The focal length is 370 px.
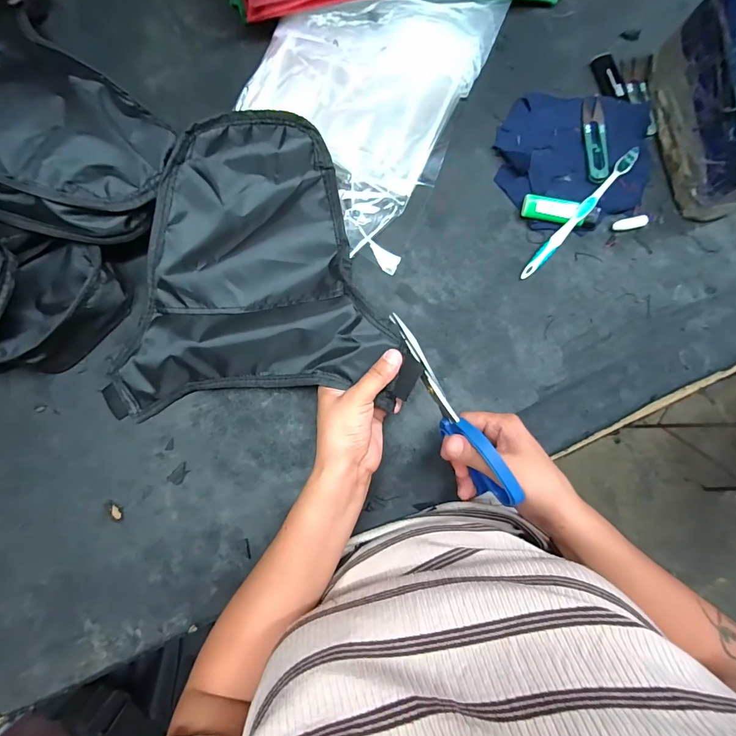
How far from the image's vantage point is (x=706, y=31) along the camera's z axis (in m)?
0.366

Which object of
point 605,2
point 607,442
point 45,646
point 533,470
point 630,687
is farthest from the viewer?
point 607,442

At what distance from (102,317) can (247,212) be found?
18.0 cm

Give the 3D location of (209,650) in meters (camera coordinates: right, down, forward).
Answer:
(-0.122, 0.218, 0.285)

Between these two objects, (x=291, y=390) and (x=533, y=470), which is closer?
(x=533, y=470)

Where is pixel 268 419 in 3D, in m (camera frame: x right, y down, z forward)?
(-0.104, 0.054, 0.385)

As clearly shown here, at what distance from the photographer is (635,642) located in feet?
0.614

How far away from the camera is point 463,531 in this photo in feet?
0.999

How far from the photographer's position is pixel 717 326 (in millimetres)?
404

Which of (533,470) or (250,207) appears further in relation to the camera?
(250,207)

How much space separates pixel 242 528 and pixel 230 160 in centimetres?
36.9

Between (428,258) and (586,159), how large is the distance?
8.26 inches

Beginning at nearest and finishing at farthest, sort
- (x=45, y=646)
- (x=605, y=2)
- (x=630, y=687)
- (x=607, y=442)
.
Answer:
(x=630, y=687), (x=45, y=646), (x=605, y=2), (x=607, y=442)

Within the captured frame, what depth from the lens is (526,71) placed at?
439 millimetres

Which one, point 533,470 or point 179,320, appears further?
point 179,320

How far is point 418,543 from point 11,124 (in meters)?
0.499

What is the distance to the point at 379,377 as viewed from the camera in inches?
12.10

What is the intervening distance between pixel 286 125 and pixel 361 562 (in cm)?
41.0

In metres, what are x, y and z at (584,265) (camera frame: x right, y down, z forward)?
(0.242, -0.114, 0.411)

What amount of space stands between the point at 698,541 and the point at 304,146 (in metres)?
1.580

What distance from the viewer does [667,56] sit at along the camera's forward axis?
411 millimetres

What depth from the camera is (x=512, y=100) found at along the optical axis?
1.417 feet

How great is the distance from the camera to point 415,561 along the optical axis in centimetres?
28.6
